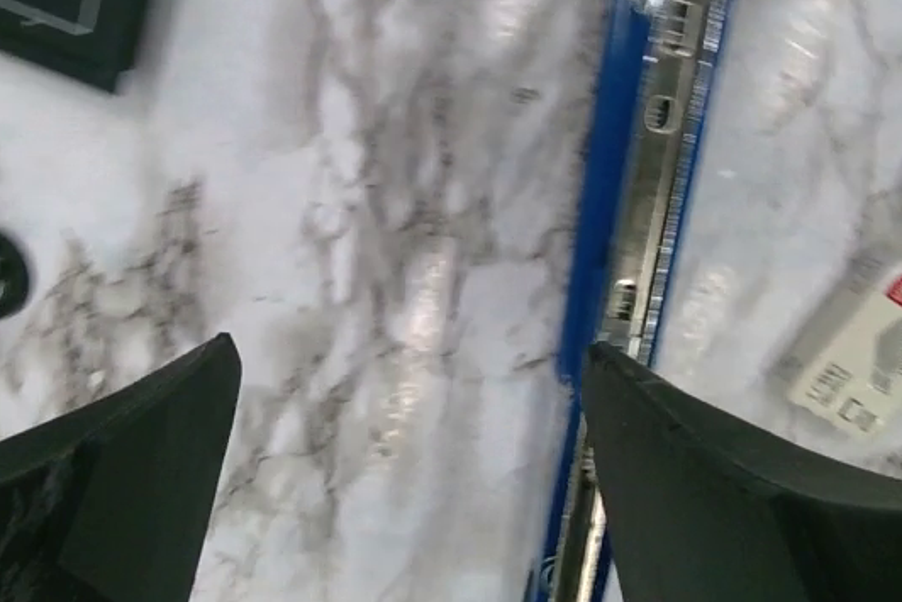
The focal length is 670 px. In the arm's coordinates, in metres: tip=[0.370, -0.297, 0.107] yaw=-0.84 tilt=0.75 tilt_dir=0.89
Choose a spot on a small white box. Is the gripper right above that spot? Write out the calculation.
Small white box: pixel (879, 334)
Spot straight below the gripper: (454, 295)
Gap right in the picture ≈ 0.132 m
Gap up in the picture ≈ -0.007 m
Picture right, in the arm's axes = (cos(yaw), sin(yaw)) = (cos(-0.84), sin(-0.84)) = (0.667, -0.745)
Picture up, in the arm's axes = (-sin(yaw), cos(yaw)) = (0.745, 0.667)
Move = gap right · picture right + gap up · picture up = 0.132 · (0.667, -0.745) + (-0.007) · (0.745, 0.667) = (0.083, -0.103) m
Target = tip + move = (0.370, -0.297) + (0.083, -0.103) = (0.453, -0.400) m
Length of the move = √(0.083² + (-0.103)²) = 0.132 m
Lined up (within 0.02 m)? 0.132 ≥ 0.02, so no
